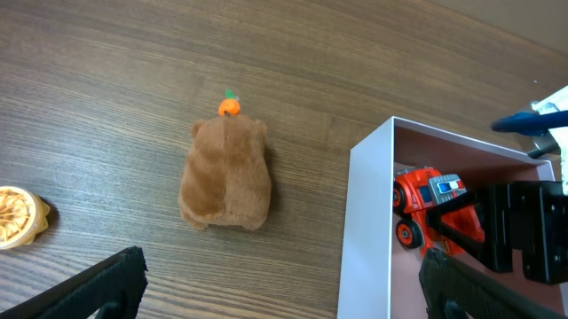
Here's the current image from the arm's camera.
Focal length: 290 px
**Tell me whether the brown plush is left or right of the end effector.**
Left.

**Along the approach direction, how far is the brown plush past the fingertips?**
123 mm.

